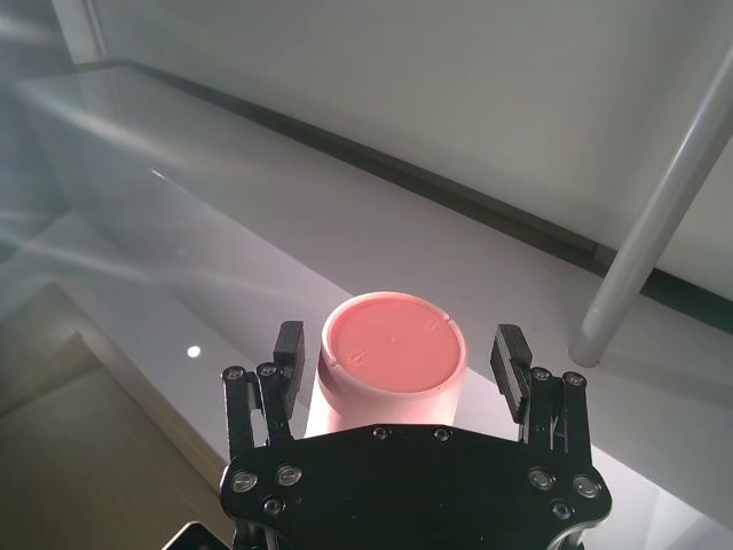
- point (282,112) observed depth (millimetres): 1248
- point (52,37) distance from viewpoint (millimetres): 1447
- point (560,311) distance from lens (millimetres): 796
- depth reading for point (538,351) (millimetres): 720
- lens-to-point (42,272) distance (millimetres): 1635
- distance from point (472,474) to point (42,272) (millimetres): 1956
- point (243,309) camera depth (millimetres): 1157
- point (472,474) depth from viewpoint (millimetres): 106
